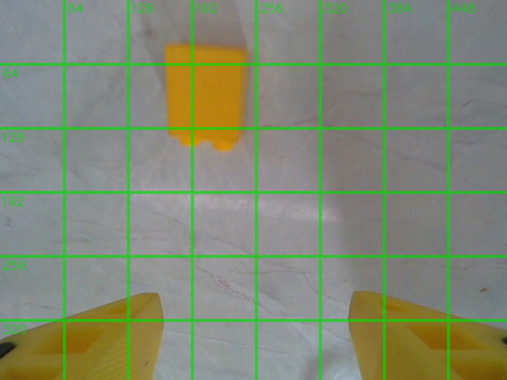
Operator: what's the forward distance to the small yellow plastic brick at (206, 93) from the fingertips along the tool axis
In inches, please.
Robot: 2.5 in
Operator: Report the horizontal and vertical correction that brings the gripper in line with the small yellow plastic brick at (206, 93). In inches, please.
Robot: 0.8 in to the left and 2.0 in up
